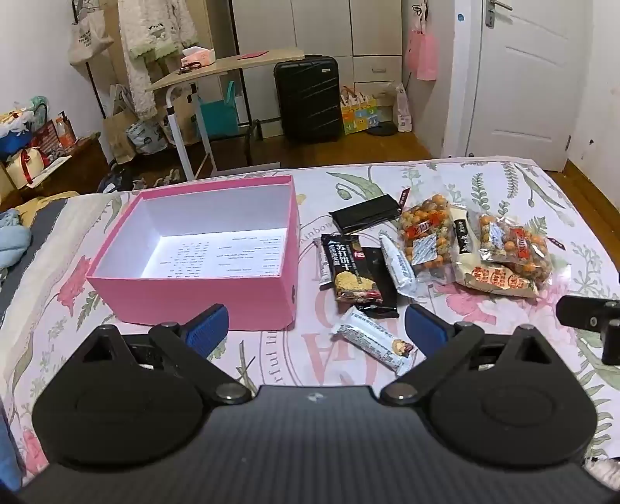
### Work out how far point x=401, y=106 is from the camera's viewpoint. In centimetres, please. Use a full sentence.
The camera sees point x=401, y=106 at a depth of 165.7 cm.

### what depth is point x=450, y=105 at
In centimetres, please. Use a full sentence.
In this image, the depth of point x=450, y=105 is roughly 118.6 cm.

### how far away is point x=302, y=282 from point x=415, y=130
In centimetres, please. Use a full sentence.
The distance of point x=415, y=130 from point x=302, y=282 is about 162.5 cm.

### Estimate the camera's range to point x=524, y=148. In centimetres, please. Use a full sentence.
Looking through the camera, point x=524, y=148 is about 127.9 cm away.

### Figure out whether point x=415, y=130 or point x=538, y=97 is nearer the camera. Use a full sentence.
Comparing point x=538, y=97 and point x=415, y=130, the smaller distance from the camera belongs to point x=538, y=97.

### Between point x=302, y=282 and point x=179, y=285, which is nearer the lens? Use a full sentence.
Between point x=302, y=282 and point x=179, y=285, the nearer to the camera turns out to be point x=179, y=285.

